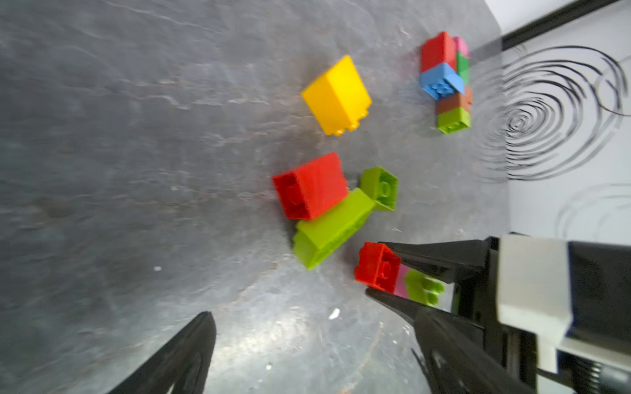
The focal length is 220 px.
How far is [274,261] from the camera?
157mm

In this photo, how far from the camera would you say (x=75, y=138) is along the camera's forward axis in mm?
98

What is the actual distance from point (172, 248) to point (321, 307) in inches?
4.72

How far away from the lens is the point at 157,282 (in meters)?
0.115

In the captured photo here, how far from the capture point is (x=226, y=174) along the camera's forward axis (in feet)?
0.455

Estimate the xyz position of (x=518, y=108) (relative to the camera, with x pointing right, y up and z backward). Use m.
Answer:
(0.572, 0.234, -0.614)

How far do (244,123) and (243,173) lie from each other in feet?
0.104

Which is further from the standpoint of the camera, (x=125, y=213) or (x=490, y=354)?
(x=490, y=354)

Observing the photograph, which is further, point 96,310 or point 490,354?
point 490,354

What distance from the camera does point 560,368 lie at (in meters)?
0.135

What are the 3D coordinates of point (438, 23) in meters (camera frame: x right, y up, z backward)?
(0.194, 0.255, -0.343)

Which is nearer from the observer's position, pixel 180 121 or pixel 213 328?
pixel 213 328

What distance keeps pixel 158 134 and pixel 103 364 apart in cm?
10.6

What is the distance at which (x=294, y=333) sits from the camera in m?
0.165

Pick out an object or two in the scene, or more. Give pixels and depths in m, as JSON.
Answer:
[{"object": "lime oblong brick", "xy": [331, 226], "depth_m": 0.149}]

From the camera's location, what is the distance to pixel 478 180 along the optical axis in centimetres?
43.8

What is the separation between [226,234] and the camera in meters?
0.138

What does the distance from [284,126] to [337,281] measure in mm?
130
